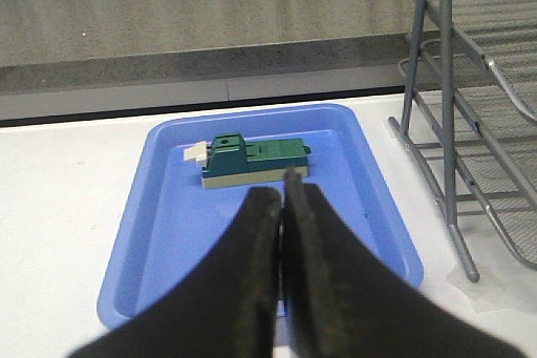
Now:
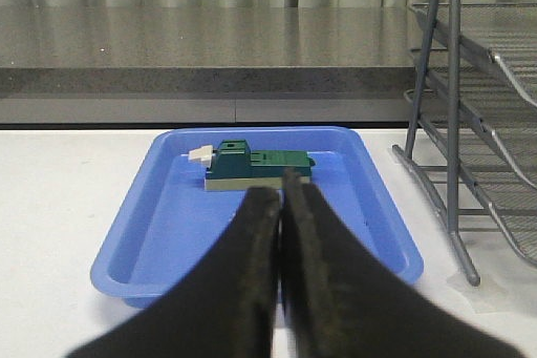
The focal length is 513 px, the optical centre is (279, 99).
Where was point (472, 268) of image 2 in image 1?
[471, 264]
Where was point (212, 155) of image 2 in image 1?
[207, 153]
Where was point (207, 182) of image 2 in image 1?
[204, 180]
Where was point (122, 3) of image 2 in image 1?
out of view
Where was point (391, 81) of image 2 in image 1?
[384, 48]
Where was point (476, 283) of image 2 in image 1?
[476, 280]
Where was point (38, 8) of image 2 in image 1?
out of view
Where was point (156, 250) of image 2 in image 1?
[160, 265]
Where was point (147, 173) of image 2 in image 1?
[143, 178]
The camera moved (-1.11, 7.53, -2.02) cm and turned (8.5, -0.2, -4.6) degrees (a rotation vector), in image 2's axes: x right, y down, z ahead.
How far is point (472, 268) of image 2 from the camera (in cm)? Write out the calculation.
Same point in image 1: (471, 264)
Lens distortion: small
Without the rotation = (471, 264) rotated by (-8.5, 0.2, 4.6) degrees = (468, 370)
Parallax in y = 370 - 268 = 102 px
Pixels from centre = 370 - 99 = 271 px
Depth = (focal length × move down - pixels from centre × move ahead) / parallax = (513 × 7.53 - 271 × (-2.02)) / 102 = (3862.89 - (-547.42)) / 102 = 4410.31 / 102 = 43.2 cm
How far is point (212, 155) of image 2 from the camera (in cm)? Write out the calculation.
Same point in image 1: (207, 153)
Lens distortion: small
Without the rotation = (207, 153) rotated by (-8.5, 0.2, 4.6) degrees = (200, 226)
Parallax in y = 226 - 155 = 71 px
Pixels from centre = 226 - 99 = 127 px
Depth = (focal length × move down - pixels from centre × move ahead) / parallax = (513 × 7.53 - 127 × (-2.02)) / 71 = (3862.89 - (-256.54)) / 71 = 4119.43 / 71 = 58.0 cm
